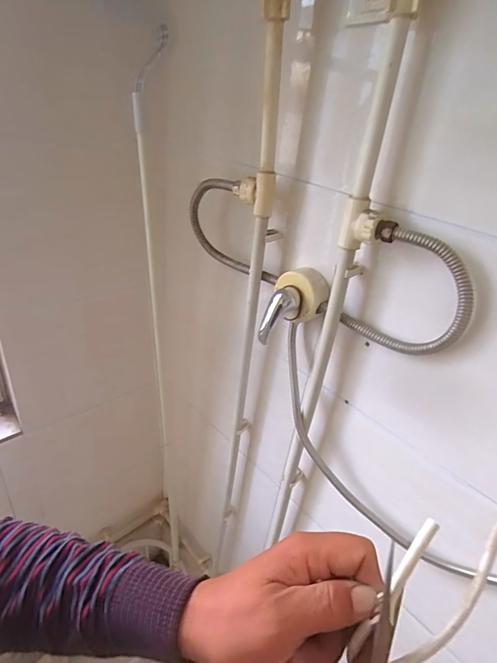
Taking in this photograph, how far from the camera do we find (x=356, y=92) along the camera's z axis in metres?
1.06

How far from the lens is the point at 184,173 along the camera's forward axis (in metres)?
0.85

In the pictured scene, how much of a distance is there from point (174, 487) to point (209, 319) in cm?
53.9

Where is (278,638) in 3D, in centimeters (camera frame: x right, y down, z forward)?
(1.7, 17.7, 22.0)

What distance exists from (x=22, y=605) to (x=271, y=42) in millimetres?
638

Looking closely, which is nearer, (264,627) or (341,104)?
(264,627)

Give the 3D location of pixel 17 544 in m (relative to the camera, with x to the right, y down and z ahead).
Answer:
(-0.192, 0.177, 0.317)

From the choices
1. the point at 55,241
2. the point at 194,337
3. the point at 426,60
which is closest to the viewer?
the point at 426,60

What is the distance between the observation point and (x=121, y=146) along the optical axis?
2.390ft

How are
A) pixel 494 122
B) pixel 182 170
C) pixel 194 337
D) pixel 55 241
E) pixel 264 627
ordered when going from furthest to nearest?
pixel 194 337
pixel 182 170
pixel 55 241
pixel 494 122
pixel 264 627

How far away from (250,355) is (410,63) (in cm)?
50.4

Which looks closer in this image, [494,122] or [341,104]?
[494,122]

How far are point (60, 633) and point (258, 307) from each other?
1.600ft

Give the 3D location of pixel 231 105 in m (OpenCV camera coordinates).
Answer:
(-0.028, -0.372, 0.627)

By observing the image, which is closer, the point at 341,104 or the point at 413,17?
the point at 413,17

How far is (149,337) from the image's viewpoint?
38.39 inches

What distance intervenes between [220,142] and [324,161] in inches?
27.19

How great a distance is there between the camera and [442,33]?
45.9 cm

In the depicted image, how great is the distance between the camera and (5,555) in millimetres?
308

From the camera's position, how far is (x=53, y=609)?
0.28 metres

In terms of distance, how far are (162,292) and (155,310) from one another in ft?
0.18

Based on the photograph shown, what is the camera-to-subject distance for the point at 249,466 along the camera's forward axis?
865 millimetres

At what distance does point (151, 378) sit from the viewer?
1023mm
